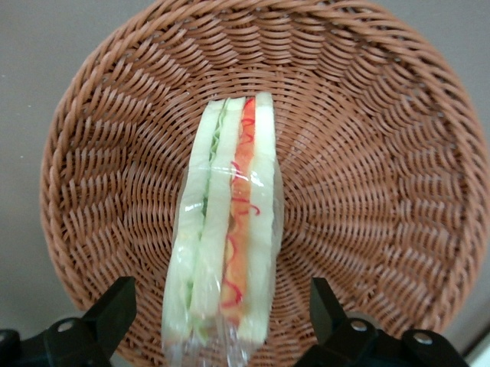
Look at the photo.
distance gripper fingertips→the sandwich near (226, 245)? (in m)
0.033 meters.
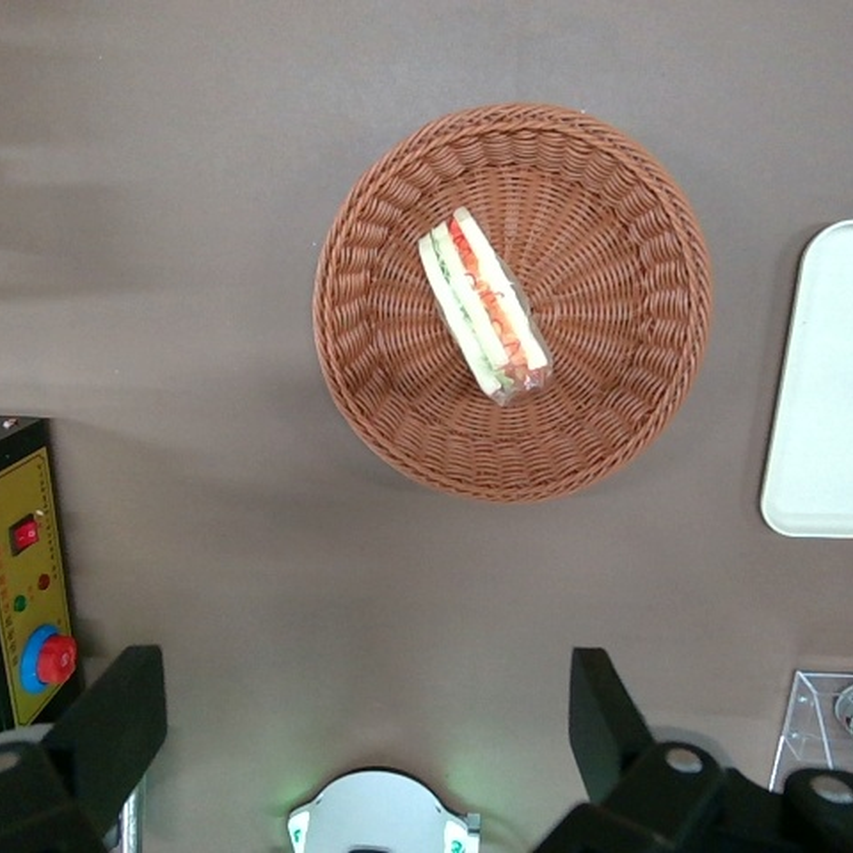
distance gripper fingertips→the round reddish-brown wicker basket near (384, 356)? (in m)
0.420 meters.
